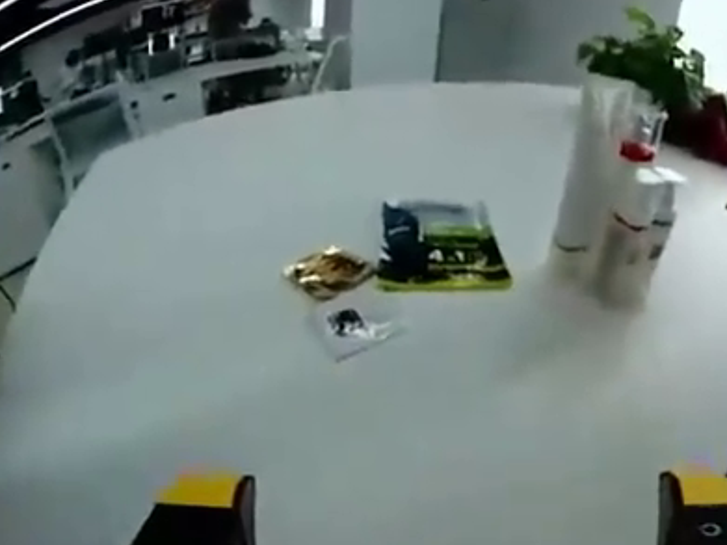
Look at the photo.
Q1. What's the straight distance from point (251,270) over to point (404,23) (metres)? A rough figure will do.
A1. Around 2.87 m.

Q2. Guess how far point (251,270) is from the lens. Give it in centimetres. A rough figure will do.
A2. Somewhere near 38 cm.

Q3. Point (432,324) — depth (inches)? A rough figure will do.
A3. 12 in.

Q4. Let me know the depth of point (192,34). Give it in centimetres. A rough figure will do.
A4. It's about 342 cm away.

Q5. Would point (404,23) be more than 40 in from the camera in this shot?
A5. Yes

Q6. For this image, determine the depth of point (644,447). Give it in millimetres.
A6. 187 mm, roughly.

